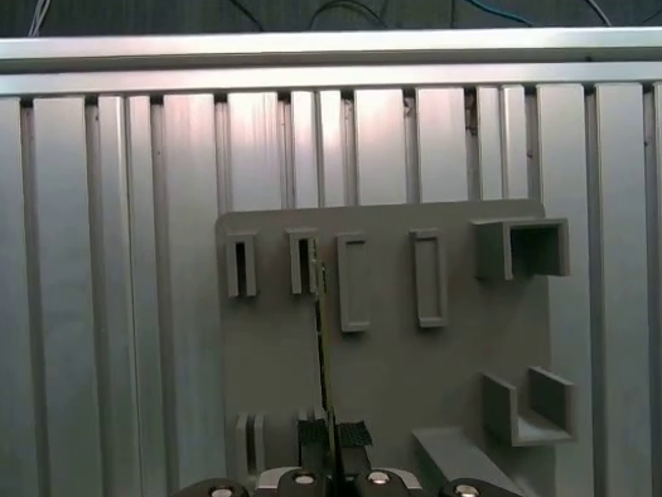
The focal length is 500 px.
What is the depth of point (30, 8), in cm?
111.6
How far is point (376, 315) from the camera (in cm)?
30.8
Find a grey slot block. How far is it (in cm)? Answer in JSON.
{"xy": [507, 260], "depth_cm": 27.3}
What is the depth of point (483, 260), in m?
0.299
